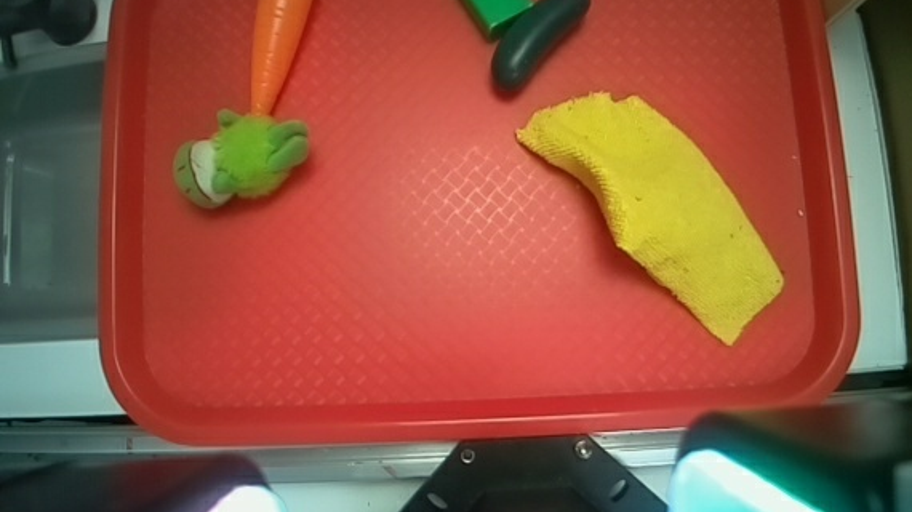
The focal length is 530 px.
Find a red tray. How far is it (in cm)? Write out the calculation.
Position in the image: (479, 376)
Edges: (103, 179), (844, 179)
Apparent size = 844 − 103 = 741 px
Actual size ≈ 39.5 cm
Distance from the camera = focal length × actual size / apparent size = 530 × 39.5 / 741 = 28.3 cm
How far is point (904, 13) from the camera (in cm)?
27.4
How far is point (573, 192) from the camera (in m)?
0.282
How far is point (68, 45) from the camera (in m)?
0.291
